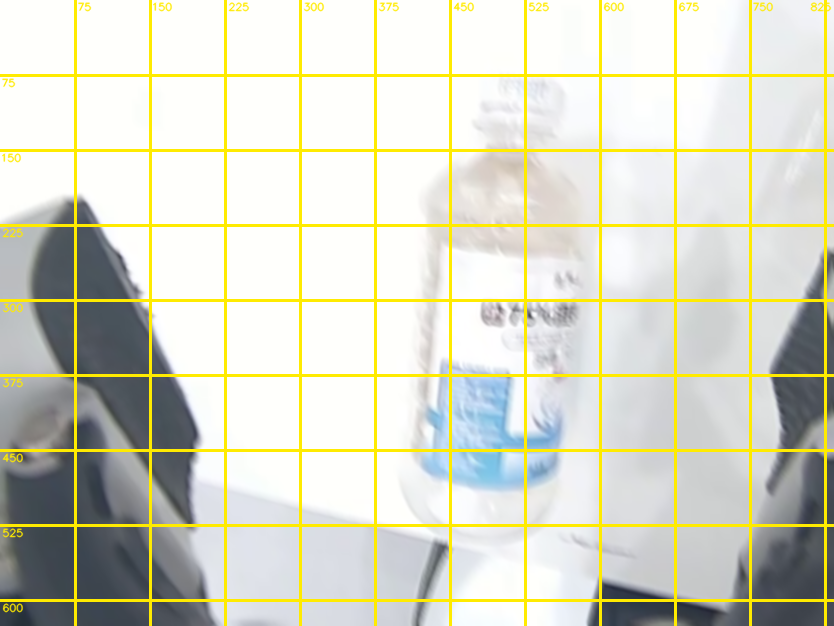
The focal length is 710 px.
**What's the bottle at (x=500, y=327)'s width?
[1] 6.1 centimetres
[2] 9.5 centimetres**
1

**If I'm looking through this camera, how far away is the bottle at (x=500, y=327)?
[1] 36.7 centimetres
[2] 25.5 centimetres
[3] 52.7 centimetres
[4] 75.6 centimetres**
2

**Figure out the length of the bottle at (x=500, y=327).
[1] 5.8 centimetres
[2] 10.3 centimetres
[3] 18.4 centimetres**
3

